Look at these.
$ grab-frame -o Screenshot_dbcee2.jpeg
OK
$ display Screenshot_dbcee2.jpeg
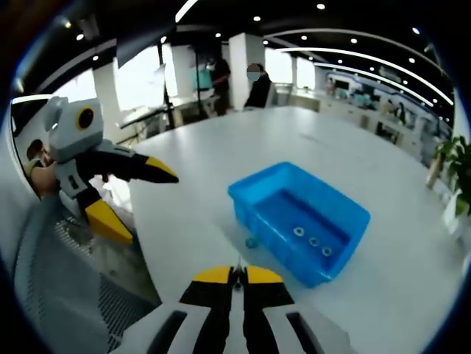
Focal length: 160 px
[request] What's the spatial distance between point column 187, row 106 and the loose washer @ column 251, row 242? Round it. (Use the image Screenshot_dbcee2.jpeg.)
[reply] about 209 centimeters
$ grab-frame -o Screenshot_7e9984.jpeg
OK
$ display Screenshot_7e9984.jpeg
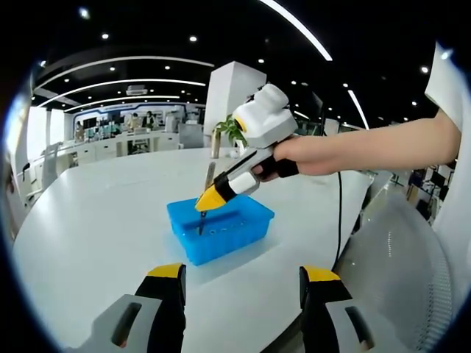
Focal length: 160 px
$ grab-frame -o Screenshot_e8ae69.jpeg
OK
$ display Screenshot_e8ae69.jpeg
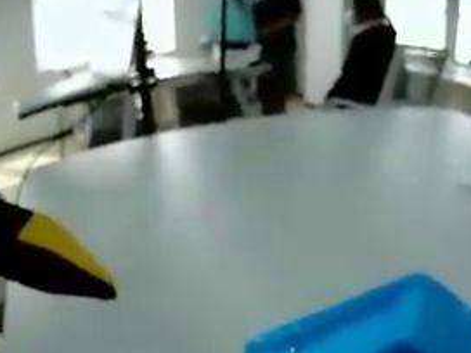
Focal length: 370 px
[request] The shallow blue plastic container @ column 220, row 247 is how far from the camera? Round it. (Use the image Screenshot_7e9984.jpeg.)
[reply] about 22 centimeters
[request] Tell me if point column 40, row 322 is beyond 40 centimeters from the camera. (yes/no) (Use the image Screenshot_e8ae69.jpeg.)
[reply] no
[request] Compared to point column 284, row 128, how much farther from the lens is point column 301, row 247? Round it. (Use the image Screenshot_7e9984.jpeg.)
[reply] about 10 centimeters
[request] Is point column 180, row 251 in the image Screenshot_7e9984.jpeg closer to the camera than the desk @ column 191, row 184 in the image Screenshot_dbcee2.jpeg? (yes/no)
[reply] yes
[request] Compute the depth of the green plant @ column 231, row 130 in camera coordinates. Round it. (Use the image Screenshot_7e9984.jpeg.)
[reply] about 74 centimeters
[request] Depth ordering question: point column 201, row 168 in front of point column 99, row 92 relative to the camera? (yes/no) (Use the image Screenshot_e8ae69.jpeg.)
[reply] yes
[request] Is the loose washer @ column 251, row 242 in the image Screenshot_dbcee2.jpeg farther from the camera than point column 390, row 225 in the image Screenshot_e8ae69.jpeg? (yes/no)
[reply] no
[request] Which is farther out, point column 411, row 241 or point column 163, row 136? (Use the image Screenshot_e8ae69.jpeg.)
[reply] point column 163, row 136
